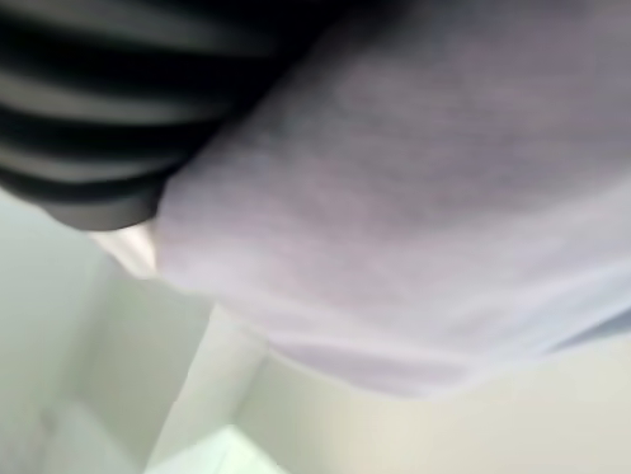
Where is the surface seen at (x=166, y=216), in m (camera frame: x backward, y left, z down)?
(-0.074, 0.027, -0.004)

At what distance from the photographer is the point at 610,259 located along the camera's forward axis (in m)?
0.061

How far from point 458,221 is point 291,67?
3.4 centimetres

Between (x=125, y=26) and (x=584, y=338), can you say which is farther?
(x=584, y=338)

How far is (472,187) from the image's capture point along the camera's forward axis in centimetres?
5.6

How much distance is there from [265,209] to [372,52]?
0.093ft

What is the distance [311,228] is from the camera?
6.5 cm

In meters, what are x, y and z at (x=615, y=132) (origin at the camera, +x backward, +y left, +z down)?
(-0.049, -0.037, -0.013)

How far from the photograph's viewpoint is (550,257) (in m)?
0.060

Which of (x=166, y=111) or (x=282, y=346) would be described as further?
(x=282, y=346)

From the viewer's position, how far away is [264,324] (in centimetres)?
8.5

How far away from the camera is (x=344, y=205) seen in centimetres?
6.2

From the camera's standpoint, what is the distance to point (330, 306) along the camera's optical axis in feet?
0.244

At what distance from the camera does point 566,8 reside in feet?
0.149

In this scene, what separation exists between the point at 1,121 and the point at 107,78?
0.062ft

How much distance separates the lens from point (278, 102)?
6.2cm

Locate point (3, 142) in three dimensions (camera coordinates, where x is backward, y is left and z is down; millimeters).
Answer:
(-63, 47, -14)

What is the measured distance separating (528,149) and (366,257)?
2.8 cm

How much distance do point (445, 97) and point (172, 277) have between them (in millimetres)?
59

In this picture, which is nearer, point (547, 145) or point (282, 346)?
point (547, 145)
